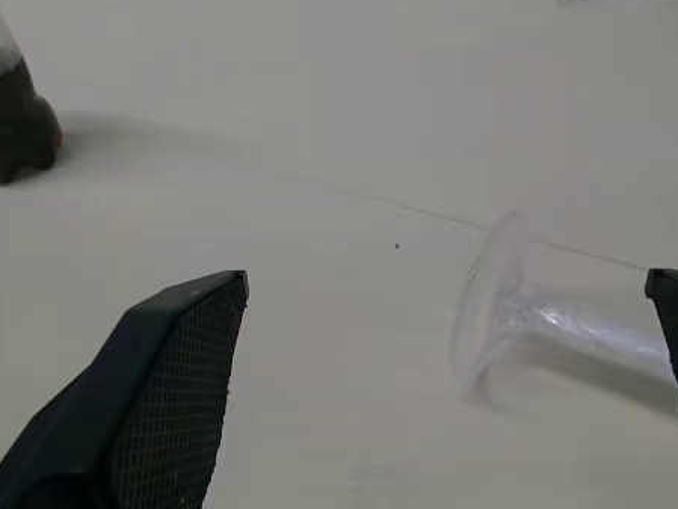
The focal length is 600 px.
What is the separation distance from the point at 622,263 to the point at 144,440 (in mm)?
250

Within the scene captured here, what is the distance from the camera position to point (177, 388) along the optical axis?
7.4cm

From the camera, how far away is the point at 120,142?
410 mm

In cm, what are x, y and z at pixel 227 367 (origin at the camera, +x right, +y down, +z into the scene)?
(-1.7, 1.8, 9.5)

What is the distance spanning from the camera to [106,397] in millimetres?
64

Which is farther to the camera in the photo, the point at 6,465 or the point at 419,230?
the point at 419,230

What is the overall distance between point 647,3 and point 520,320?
1.171 ft

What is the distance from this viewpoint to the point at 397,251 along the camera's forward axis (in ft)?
0.978

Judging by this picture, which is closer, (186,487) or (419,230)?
(186,487)

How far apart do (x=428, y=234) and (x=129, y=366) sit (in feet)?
0.807

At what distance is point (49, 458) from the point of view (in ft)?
0.196

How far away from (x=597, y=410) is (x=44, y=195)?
33.7 cm

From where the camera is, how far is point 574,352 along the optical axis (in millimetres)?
237

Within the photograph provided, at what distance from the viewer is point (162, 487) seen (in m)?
0.069

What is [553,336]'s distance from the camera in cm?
24.4

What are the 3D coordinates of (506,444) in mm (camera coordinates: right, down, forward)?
(61, 70, 215)

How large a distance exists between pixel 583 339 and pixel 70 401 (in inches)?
8.62

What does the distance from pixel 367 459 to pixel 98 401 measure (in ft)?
0.560

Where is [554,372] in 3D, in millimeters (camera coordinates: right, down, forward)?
(86, 47, 233)

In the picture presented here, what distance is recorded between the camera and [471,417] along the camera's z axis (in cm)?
22.6
